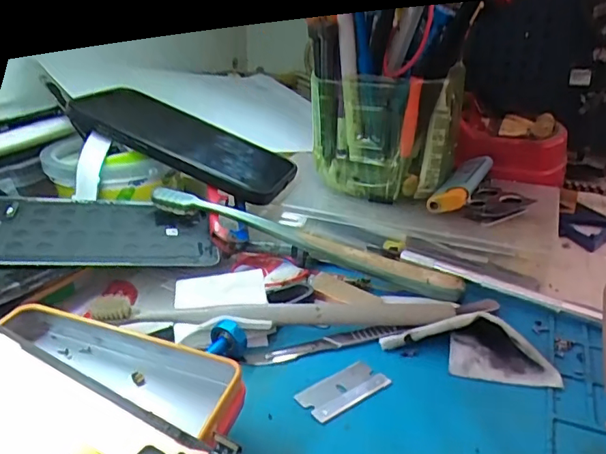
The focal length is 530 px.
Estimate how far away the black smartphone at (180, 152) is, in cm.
34.7
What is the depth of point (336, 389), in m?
0.219
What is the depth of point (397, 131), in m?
0.307
